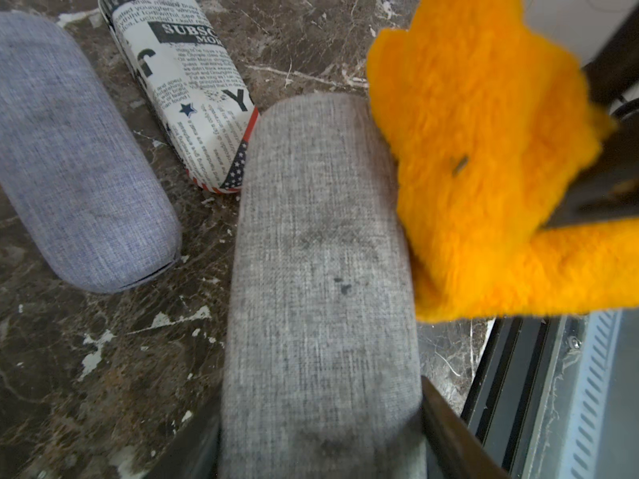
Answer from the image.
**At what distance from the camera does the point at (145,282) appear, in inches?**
approx. 5.9 inches

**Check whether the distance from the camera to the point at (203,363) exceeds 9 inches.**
no

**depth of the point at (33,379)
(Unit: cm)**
approx. 13.8 centimetres

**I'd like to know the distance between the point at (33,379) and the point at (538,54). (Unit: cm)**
approx. 23.6 centimetres

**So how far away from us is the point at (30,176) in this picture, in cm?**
approx. 12.7 centimetres

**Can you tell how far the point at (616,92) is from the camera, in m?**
approx. 0.068 metres

